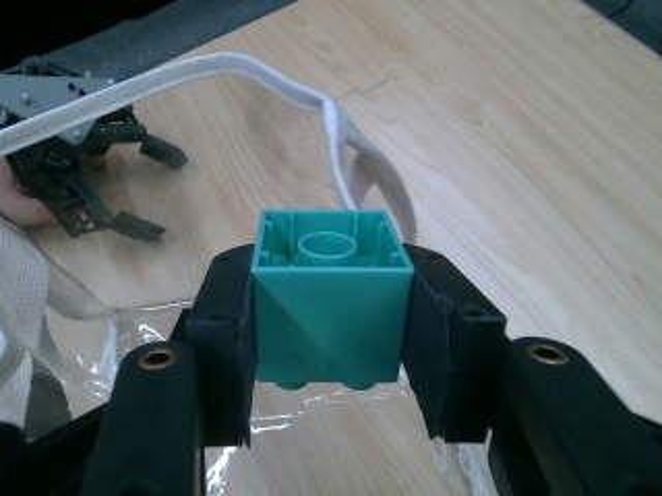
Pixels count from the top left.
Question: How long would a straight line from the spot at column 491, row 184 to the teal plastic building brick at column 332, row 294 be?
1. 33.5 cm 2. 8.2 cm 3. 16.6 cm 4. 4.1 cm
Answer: 1

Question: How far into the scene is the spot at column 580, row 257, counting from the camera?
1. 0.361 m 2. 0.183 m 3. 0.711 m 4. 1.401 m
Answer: 1

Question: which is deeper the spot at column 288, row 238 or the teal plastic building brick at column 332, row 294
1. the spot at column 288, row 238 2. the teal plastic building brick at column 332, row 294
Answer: 1

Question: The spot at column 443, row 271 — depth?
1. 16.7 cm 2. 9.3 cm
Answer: 2

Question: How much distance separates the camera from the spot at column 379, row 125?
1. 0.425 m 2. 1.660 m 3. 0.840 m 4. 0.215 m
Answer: 1

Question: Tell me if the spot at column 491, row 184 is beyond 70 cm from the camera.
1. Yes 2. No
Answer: 2

